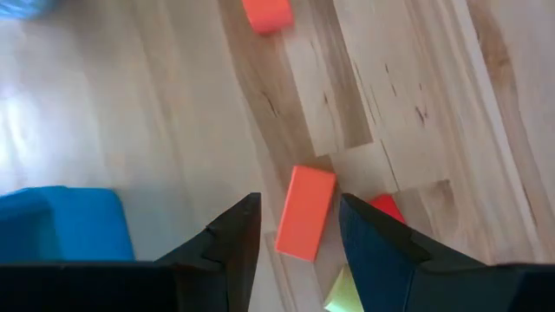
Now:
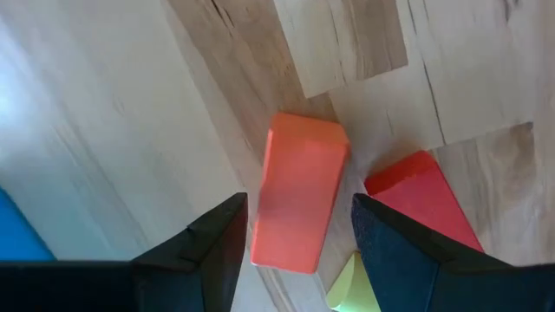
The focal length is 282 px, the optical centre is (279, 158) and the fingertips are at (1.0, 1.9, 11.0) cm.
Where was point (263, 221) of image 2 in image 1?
[284, 223]
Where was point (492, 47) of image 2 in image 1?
[418, 136]
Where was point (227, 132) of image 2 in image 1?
[268, 174]
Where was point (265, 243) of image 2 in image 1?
[284, 238]
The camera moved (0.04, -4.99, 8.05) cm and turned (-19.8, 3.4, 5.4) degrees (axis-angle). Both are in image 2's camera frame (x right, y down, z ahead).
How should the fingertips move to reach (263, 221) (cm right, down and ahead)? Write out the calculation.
In image 1: (284, 223)
Lens distortion: small
With the camera's turn undone = (284, 223) rotated by (19.8, -3.4, -5.4) degrees = (269, 124)
Shift in y = 124 - 221 = -97 px
Pixels from centre = 124 - 158 = -34 px
Depth = (focal length · move down - pixels from centre · move ahead) / shift = (282 · (-4.99) - (-34) · 8.05) / (-97) = (-1407.18 - (-273.7)) / (-97) = -1133.48 / (-97) = 11.7 cm
Right of the camera = (x - centre x) · depth / focal length = (263 - 279) · 11.7 / 282 = -0.7 cm
Down from the camera = (y - centre y) · depth / focal length = (221 - 158) · 11.7 / 282 = 2.6 cm
From the fingertips = (right, down, depth) - fingertips = (-0.7, 2.6, 11.7) - (1.0, 1.9, 11.0) = (-1.7, 0.7, 0.7) cm
Is that point where the fingertips would close? maybe
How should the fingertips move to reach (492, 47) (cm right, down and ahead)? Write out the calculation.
In image 1: (418, 136)
Lens distortion: small
With the camera's turn undone = (418, 136) rotated by (19.8, -3.4, -5.4) degrees = (403, 19)
Shift in x = 403 - 492 = -89 px
Pixels from centre = 403 - 279 = 124 px
Depth = (focal length · move right - pixels from centre · move ahead) / shift = (282 · 0.04 - 124 · 8.05) / (-89) = (11.28 - 998.2) / (-89) = -986.92 / (-89) = 11.1 cm
Right of the camera ≈ 8.5 cm
Down from the camera ≈ -4.5 cm
From the fingertips = (right, down, depth) - fingertips = (8.5, -4.5, 11.1) - (1.0, 1.9, 11.0) = (7.5, -6.4, 0.1) cm
Is that point where the fingertips would close? no
